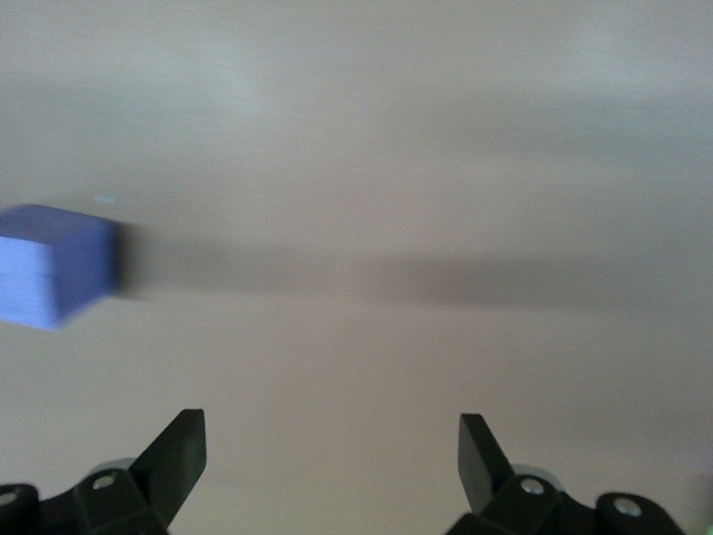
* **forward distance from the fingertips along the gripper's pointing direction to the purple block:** 0.104 meters
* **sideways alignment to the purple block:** left by 0.175 meters
